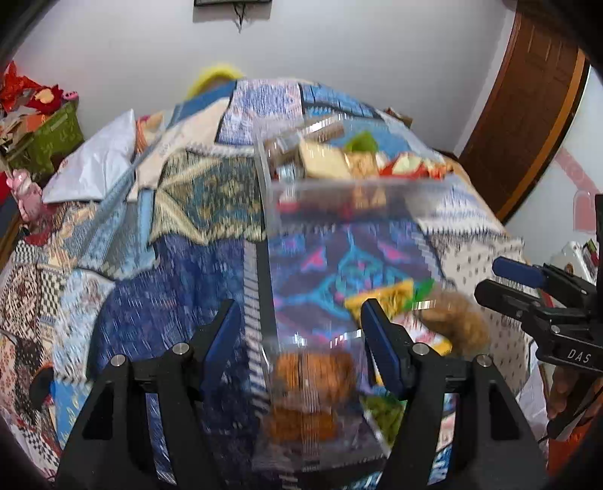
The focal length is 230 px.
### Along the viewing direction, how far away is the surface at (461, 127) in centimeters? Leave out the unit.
160.6

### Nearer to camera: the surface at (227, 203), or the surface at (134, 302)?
surface at (134, 302)

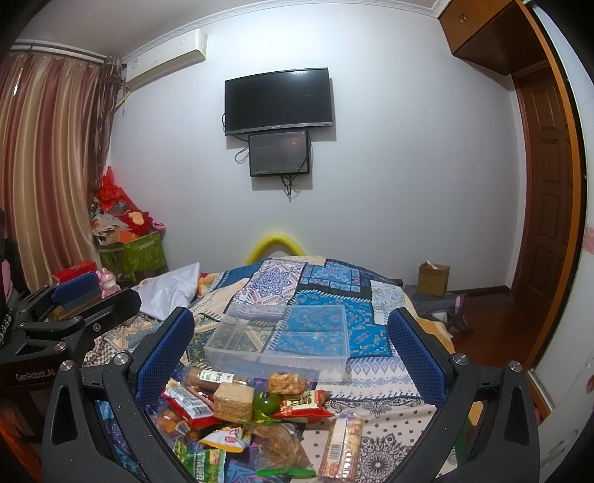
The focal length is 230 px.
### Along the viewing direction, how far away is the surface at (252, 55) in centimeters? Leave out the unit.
127.7

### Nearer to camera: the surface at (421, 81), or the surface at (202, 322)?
surface at (202, 322)

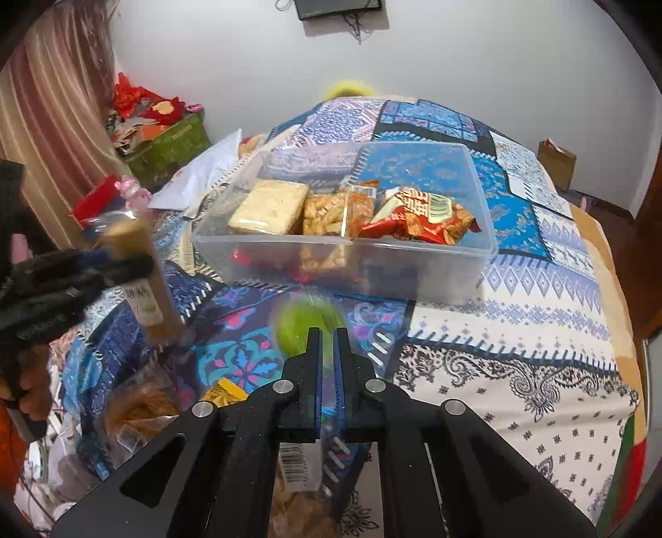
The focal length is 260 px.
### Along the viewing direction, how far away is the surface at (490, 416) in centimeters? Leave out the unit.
11.8

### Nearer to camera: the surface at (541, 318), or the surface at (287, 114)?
surface at (541, 318)

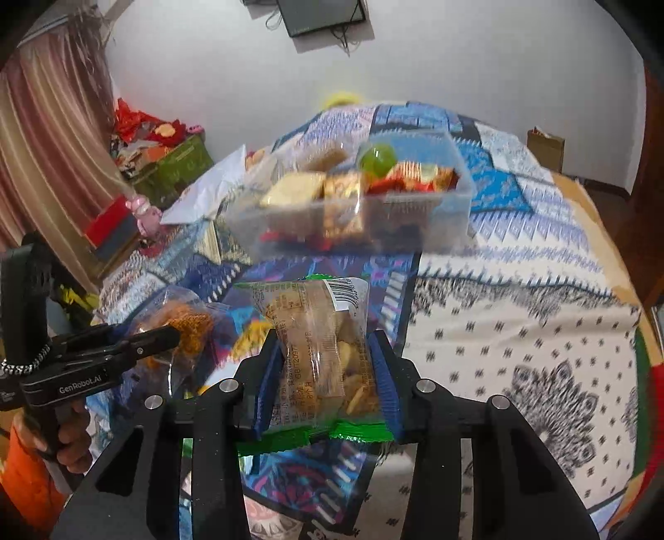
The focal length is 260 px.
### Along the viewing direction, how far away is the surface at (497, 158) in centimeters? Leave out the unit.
31.8

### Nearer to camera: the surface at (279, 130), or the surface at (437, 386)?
surface at (437, 386)

